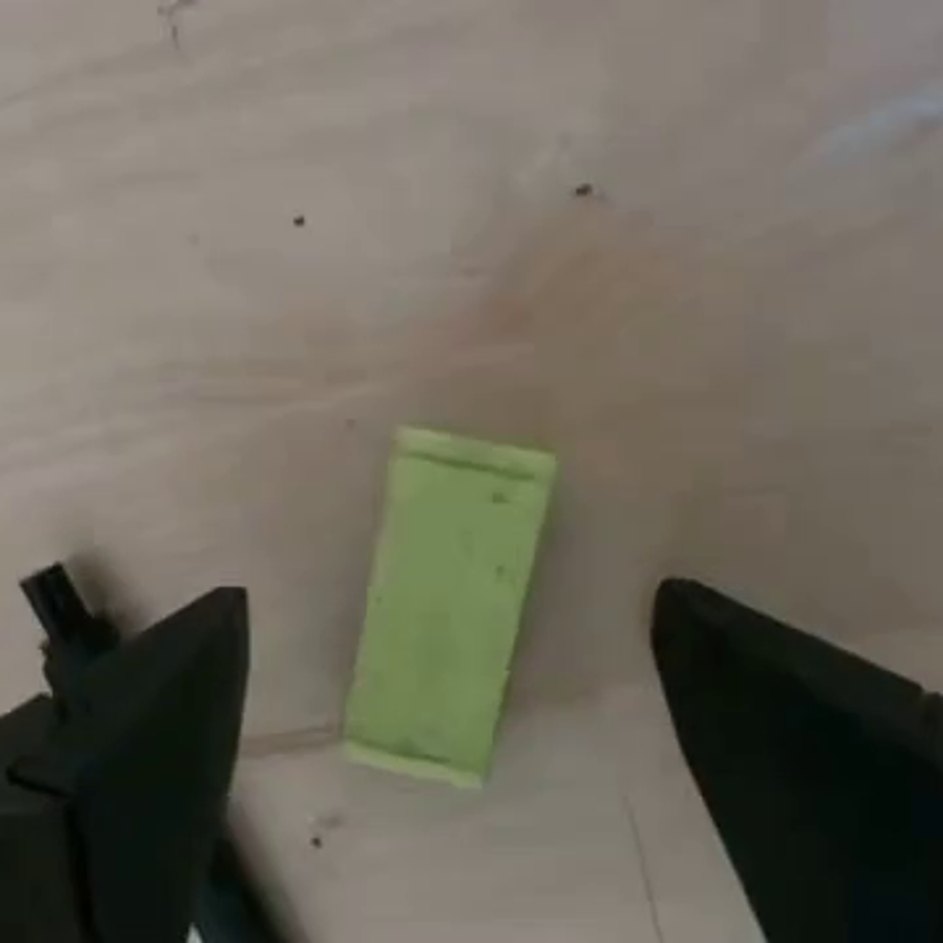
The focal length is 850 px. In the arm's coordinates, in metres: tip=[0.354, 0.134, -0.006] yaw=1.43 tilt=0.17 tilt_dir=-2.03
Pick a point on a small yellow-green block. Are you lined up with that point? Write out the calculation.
Small yellow-green block: pixel (443, 609)
Spot straight below the gripper: (452, 615)
Gap right in the image ≈ -0.002 m
Gap up in the image ≈ 0.001 m
Image right, in the arm's axes = (cos(yaw), sin(yaw)) = (cos(1.43), sin(1.43)) = (0.140, 0.990)
Image up, in the arm's axes = (-sin(yaw), cos(yaw)) = (-0.990, 0.140)
Move = gap right × image right + gap up × image up = -0.002 × (0.140, 0.990) + 0.001 × (-0.990, 0.140) = (-0.001, -0.002) m
New position = tip + move = (0.354, 0.134) + (-0.001, -0.002) = (0.353, 0.132) m
Length of the move = √((-0.001)² + (-0.002)²) = 0.002 m
Lined up (within 0.02 m)? 0.002 < 0.02, so yes
